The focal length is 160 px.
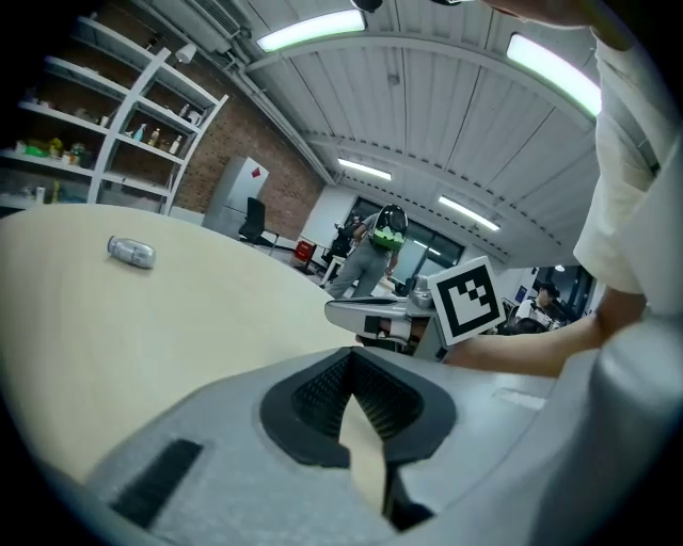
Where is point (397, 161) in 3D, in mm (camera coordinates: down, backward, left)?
(-1907, -2450, -882)

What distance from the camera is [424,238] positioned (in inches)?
175.40

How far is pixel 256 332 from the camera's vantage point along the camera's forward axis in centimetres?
26.1

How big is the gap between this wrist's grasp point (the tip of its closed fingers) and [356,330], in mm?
47

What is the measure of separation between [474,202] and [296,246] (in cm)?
506.1

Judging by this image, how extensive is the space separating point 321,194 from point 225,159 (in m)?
3.254

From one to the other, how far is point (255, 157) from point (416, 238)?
4544mm

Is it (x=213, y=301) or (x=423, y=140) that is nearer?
(x=213, y=301)

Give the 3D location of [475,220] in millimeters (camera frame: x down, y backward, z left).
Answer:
(-1160, -3088, -2989)

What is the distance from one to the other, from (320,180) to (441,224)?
3.845 metres

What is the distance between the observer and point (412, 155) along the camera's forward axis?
2.348m

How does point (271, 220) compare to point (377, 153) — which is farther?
point (271, 220)

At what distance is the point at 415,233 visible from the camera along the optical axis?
4534 mm

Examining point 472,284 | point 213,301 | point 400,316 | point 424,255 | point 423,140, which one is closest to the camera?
point 472,284

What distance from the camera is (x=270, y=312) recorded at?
13.41 inches

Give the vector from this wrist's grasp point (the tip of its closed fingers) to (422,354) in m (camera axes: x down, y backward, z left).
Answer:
(0.023, -0.018, -0.059)

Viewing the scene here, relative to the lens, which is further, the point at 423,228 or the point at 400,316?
the point at 423,228

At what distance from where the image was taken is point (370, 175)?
388.8cm

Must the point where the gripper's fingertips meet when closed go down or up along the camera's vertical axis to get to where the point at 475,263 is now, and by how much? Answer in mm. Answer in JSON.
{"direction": "up", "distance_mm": 59}

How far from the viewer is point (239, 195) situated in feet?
7.252

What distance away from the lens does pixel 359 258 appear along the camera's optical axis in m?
1.708

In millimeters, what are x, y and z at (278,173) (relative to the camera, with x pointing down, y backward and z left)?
(-2249, -3244, 1608)

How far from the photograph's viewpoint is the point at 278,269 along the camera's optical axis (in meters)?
0.634

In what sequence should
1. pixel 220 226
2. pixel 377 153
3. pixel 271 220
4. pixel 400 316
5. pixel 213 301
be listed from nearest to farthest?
1. pixel 400 316
2. pixel 213 301
3. pixel 220 226
4. pixel 377 153
5. pixel 271 220

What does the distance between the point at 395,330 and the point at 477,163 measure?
2.851 meters

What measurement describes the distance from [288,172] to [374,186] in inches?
95.31

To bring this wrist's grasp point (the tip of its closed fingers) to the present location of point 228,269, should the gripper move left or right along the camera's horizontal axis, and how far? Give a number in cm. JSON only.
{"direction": "left", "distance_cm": 35.3}
